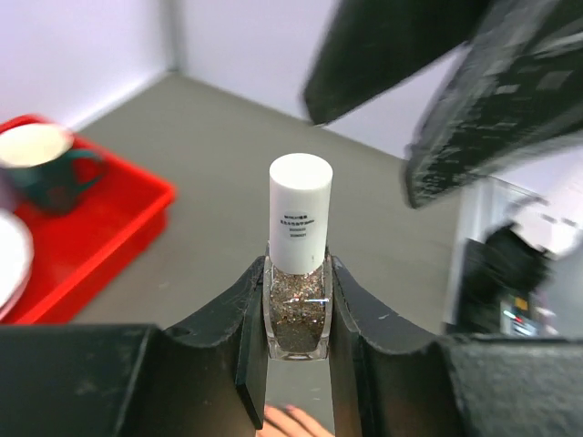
Would a person carrying the red tray at (84, 246) over to the white cap at (301, 177) have to move it toward the right or the left side of the photo?
right
Relative position in the image: is the small bottle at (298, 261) right or left of the red tray at (84, 246)?
right
In image coordinates, is the dark green mug located right or left of the small bottle?
left
Suppose the dark green mug doesn't move. Would the white cap at (301, 177) have to travel farther from the camera or closer to the camera to reach it?
farther
To reach where the small bottle sits, must the dark green mug move closer to the camera or farther from the camera?
closer
The small bottle is fixed in place. Closer to the camera or farther from it: which way does the red tray at (84, 246) have to go to reach it?
closer
Picture-wise, is the white cap at (301, 177) up or down from the red tray at (84, 246)?
up
Is the white cap at (301, 177) narrow enough relative to a 2.5 cm gripper opening? (Y/N)
Y
